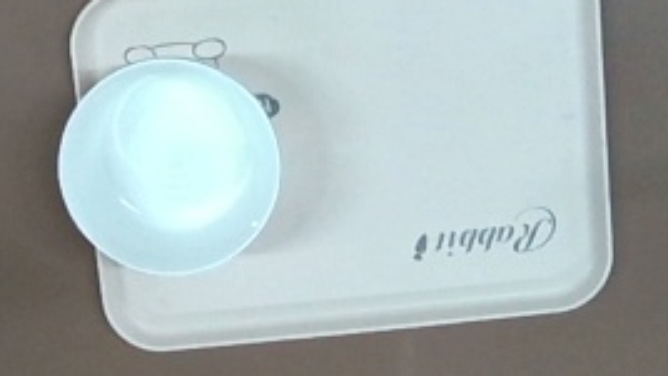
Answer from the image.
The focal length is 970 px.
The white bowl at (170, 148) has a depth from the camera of 56 cm.
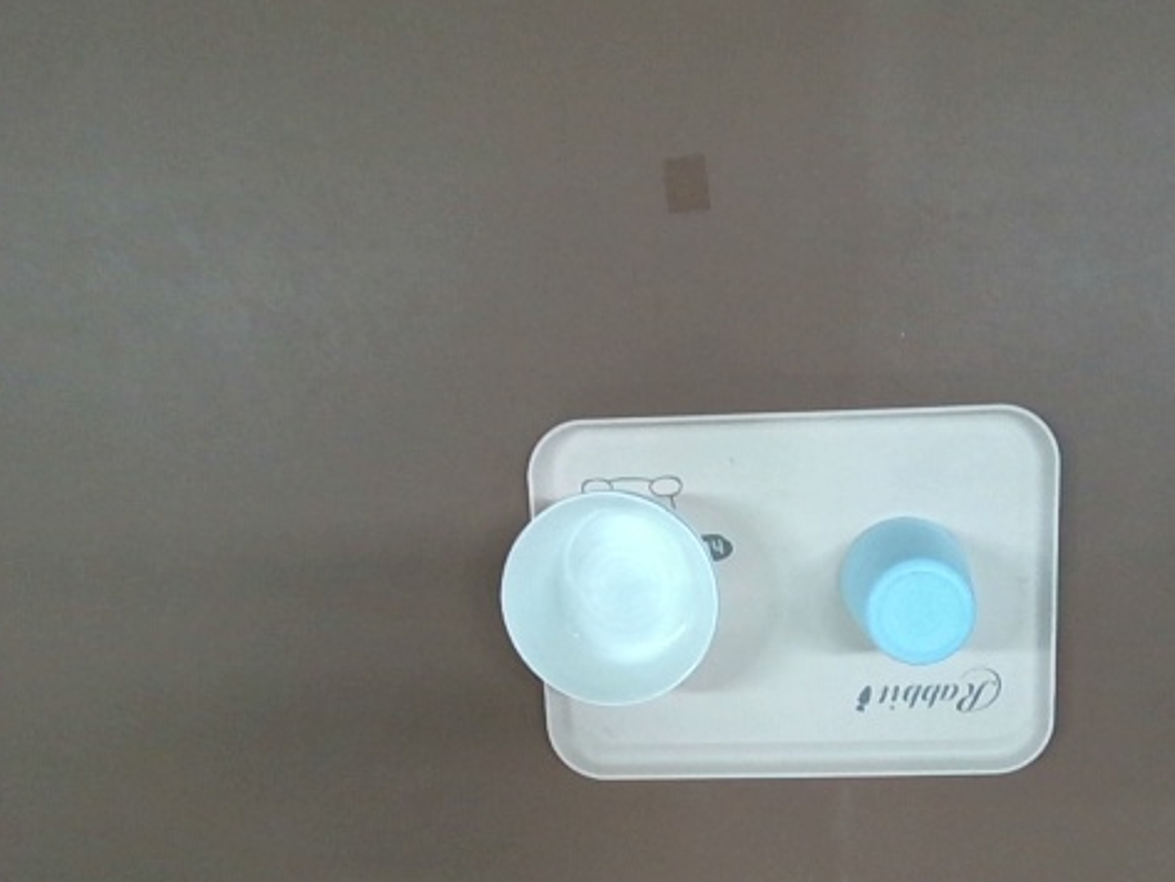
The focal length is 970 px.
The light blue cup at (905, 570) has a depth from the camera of 45 cm.
